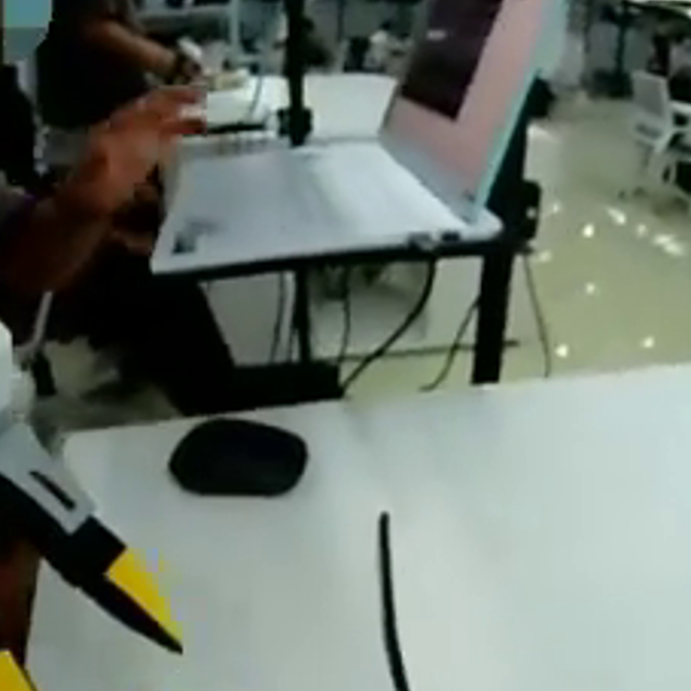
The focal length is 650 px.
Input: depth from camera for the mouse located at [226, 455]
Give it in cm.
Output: 44.9cm.
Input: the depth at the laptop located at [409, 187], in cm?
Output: 57.7cm.
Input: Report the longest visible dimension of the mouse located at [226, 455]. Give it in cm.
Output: 9.9cm.
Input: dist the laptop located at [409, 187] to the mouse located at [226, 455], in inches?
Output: 11.9in.
